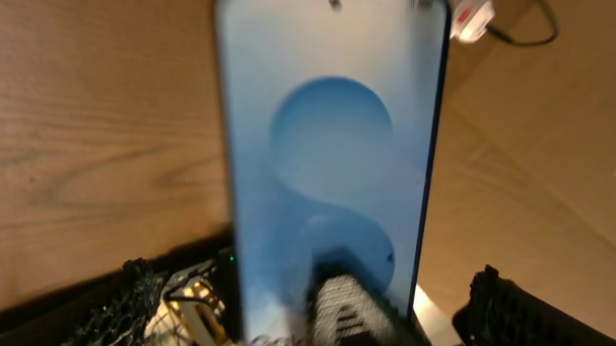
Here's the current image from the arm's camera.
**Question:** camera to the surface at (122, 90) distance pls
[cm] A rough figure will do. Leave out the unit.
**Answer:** 21

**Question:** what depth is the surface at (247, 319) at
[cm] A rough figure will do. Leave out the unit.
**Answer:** 13

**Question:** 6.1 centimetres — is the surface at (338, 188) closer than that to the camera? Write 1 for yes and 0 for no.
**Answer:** 0

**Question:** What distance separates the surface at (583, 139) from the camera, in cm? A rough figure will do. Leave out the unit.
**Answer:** 68

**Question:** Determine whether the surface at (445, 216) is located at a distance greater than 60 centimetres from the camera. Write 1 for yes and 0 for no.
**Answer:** 1

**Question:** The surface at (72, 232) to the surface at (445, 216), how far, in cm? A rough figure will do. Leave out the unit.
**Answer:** 81

